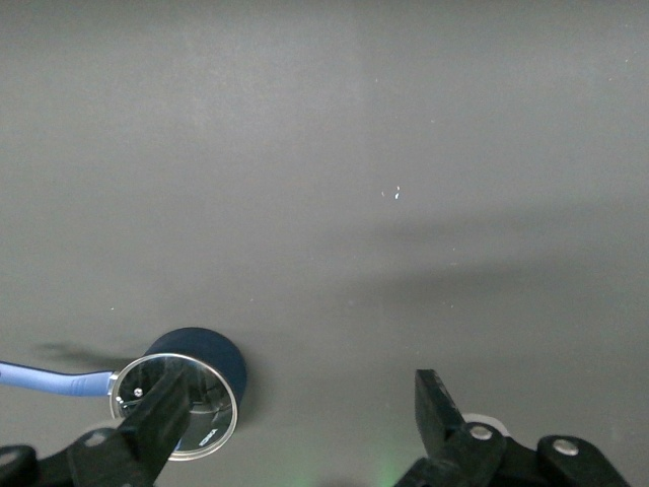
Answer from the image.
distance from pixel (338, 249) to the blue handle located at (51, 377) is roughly 426 millimeters
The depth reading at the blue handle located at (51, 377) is 526 millimeters.
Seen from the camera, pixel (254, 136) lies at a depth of 504 millimeters.
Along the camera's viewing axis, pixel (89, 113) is 498 millimeters out.
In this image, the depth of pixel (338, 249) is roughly 545 millimeters.
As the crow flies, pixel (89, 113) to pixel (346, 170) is 337 millimeters.
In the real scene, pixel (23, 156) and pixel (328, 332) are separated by 475 millimeters, point to point.
